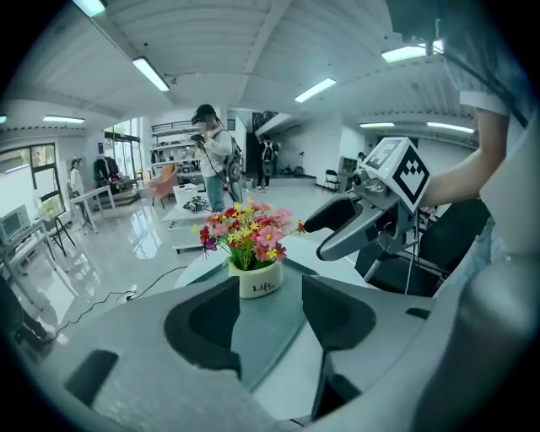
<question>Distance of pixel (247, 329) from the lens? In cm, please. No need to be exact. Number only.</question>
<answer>19</answer>
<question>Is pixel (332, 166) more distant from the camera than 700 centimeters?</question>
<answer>nope</answer>
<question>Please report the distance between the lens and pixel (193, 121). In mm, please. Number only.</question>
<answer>904</answer>
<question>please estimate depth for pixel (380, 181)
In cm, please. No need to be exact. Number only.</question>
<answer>14</answer>
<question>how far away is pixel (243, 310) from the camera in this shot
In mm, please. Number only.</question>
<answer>223</answer>
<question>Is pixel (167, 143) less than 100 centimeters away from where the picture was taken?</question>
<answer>nope</answer>
